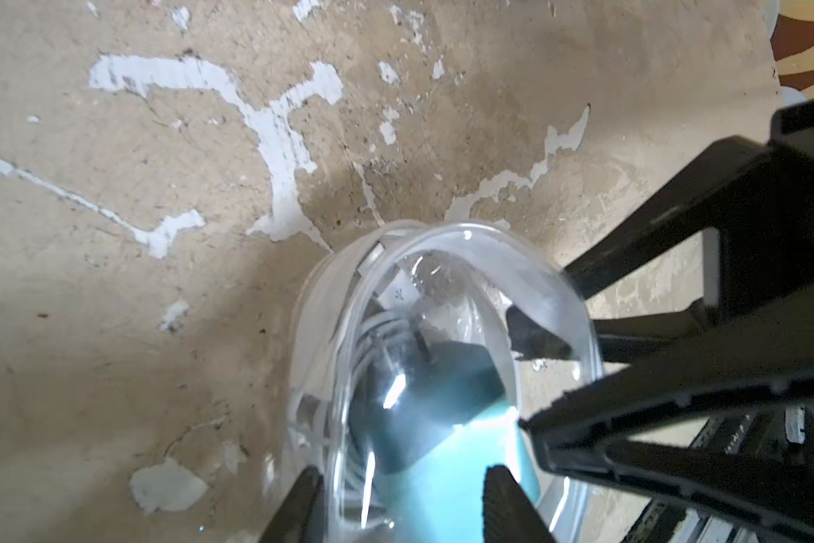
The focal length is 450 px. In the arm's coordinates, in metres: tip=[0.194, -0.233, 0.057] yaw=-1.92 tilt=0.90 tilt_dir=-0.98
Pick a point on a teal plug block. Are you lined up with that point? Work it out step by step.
Teal plug block: at (450, 468)
Where the gripper would land, going straight down: (361, 474)
Error right in the picture ≈ 0.018 m
Error up in the picture ≈ 0.000 m
Picture right, in the arm's axes = (cos(yaw), sin(yaw)) = (cos(-1.92), sin(-1.92)) = (-0.342, -0.940)
Picture up, in the arm's axes = (-sin(yaw), cos(yaw)) = (0.940, -0.342)
Move = error right × picture right + error up × picture up = 0.018 × (-0.342, -0.940) + 0.000 × (0.940, -0.342) = (-0.006, -0.017) m
New position = tip + move = (0.194, -0.233) + (-0.006, -0.017) = (0.188, -0.250) m
Length of the move = √((-0.006)² + (-0.017)²) = 0.018 m
Lined up (within 0.02 m)? 0.018 < 0.02, so yes
